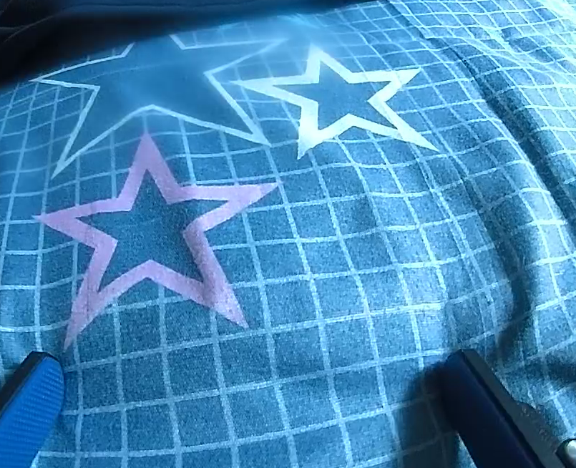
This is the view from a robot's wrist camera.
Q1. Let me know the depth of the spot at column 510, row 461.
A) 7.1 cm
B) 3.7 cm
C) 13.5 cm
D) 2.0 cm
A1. A) 7.1 cm

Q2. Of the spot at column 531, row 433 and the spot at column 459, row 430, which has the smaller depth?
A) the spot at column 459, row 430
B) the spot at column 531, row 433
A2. B) the spot at column 531, row 433

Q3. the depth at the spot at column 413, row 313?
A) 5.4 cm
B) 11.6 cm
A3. B) 11.6 cm

